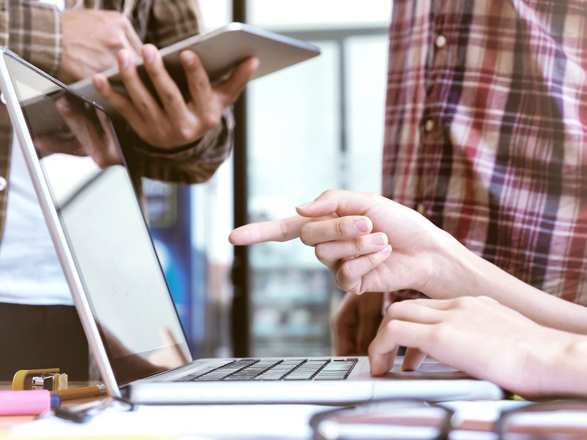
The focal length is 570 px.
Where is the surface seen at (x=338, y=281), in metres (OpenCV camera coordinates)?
(0.05, 0.07, 0.65)

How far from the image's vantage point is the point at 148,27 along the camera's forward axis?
3.66 ft

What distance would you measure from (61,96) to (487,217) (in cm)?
64

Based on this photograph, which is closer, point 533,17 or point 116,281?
point 116,281

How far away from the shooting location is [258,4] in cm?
352

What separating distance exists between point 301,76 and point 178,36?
2.54 m

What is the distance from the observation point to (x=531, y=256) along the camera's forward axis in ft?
2.86

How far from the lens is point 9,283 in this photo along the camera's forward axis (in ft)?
2.77

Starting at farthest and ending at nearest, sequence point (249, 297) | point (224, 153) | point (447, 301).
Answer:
point (249, 297) → point (224, 153) → point (447, 301)

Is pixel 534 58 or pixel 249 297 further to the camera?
pixel 249 297

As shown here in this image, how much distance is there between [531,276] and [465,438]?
0.64 metres

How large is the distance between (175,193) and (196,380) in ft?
11.6

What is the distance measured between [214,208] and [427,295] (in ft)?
10.6

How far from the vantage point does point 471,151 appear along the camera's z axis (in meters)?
0.90

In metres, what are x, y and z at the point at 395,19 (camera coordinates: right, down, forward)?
(0.19, -0.38, 1.06)

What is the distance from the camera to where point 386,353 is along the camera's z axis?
1.55 feet

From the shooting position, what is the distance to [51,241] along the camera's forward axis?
862 millimetres

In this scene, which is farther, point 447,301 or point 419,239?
point 419,239

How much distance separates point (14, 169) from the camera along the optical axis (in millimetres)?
874

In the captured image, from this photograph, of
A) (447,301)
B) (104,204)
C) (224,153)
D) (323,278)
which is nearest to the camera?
(447,301)

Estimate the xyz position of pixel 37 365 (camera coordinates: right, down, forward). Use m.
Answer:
(-0.34, 0.19, 0.77)

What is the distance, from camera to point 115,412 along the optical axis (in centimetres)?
40

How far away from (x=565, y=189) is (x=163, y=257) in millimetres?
3255
